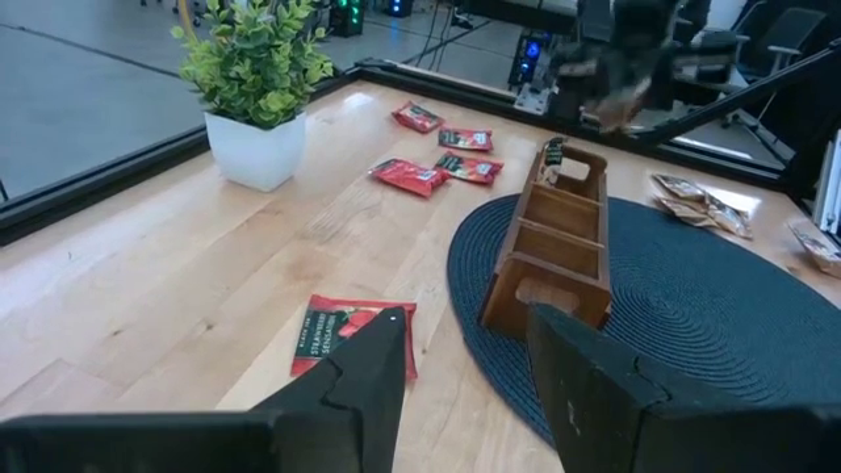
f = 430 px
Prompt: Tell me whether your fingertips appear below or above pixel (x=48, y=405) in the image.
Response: The fingertips appear above pixel (x=48, y=405) in the image.

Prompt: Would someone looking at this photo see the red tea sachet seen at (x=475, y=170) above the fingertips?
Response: Yes.

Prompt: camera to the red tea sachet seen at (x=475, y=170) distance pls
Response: Somewhere near 51.9 centimetres.

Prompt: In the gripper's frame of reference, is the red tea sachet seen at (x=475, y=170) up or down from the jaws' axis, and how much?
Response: In the gripper's own frame, the vertical correction needed to align with the red tea sachet seen at (x=475, y=170) is 4.1 centimetres down.

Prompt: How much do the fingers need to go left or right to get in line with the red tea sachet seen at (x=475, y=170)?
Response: 5.0 centimetres to the right to line up with the red tea sachet seen at (x=475, y=170).

